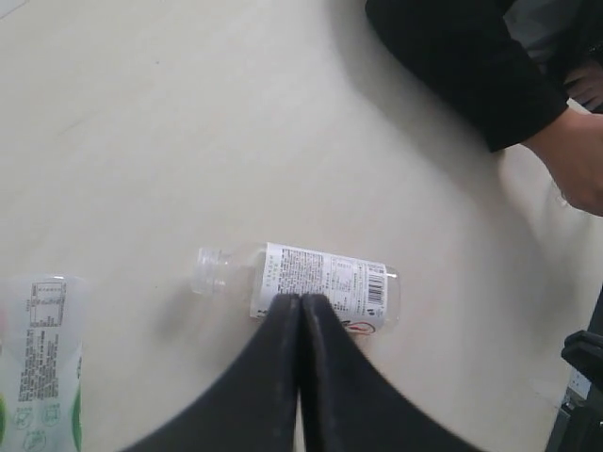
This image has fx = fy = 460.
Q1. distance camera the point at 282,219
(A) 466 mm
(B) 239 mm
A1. (A)

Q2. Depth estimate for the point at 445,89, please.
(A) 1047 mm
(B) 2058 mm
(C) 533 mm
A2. (C)

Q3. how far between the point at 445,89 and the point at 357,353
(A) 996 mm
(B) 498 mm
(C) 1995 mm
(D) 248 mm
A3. (B)

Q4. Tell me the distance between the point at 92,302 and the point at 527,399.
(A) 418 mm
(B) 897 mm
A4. (A)

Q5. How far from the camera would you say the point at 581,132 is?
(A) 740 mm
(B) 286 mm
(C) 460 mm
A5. (C)

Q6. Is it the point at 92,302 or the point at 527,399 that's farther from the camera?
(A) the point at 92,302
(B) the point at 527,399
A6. (B)

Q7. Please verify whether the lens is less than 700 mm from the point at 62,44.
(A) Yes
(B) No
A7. (A)

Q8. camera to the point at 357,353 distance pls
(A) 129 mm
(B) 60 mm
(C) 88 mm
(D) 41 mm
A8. (C)

